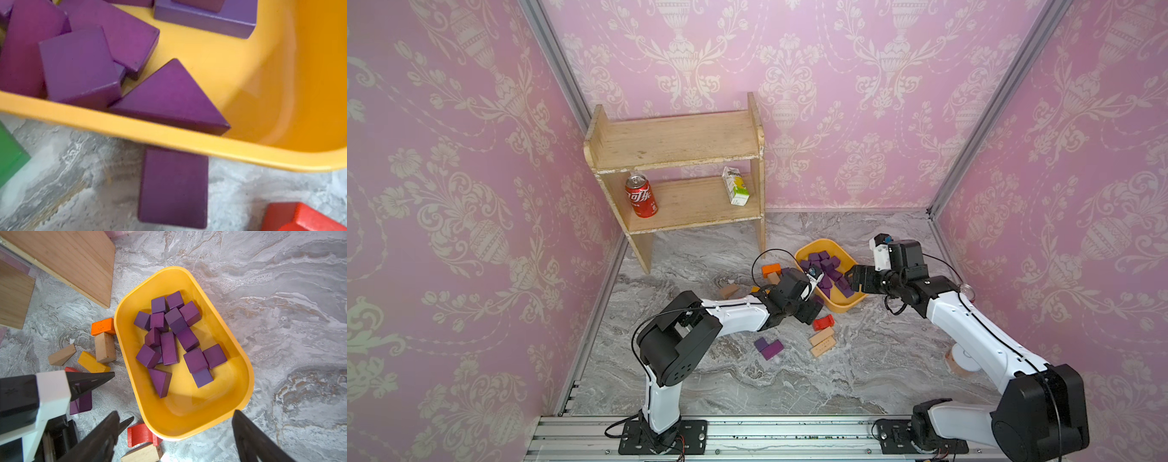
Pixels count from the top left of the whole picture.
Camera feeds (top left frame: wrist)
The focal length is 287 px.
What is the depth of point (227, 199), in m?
0.149
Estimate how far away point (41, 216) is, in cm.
14.3
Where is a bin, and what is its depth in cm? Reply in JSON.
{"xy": [335, 12], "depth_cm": 15.2}
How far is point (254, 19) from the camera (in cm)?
16.8
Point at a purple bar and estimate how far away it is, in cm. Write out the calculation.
Position in the image: (175, 187)
Edge pixels: (140, 183), (207, 192)
Size in pixels = sqrt((207 - 140)^2 + (192 - 183)^2) = 68 px
True size ≈ 2.9 cm
Depth = focal length * true size / size in pixels = 287 * 2.9 / 68 = 12.2 cm
